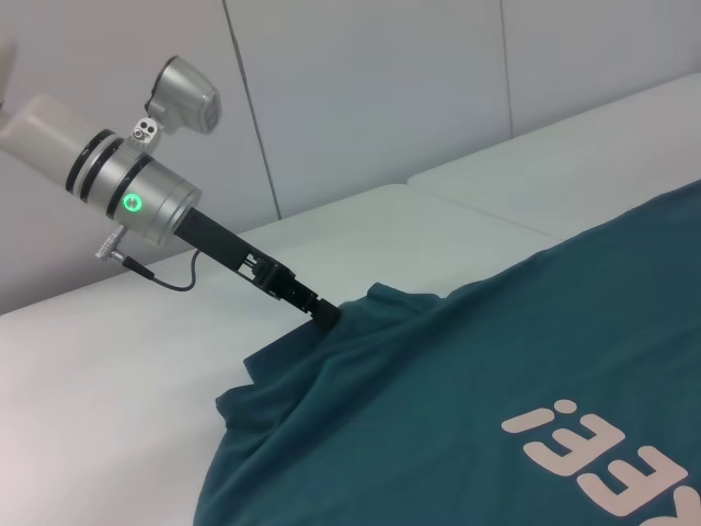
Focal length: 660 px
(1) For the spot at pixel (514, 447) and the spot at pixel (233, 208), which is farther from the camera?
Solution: the spot at pixel (233, 208)
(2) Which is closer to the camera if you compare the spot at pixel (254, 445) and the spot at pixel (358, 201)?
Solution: the spot at pixel (254, 445)
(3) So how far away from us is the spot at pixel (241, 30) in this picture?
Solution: about 0.816 m
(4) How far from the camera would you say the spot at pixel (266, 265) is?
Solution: about 0.497 m
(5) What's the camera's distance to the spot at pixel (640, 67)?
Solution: about 1.087 m
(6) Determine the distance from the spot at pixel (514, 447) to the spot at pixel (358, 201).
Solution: about 0.550 m
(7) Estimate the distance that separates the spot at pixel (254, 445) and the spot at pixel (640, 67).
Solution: about 0.937 m
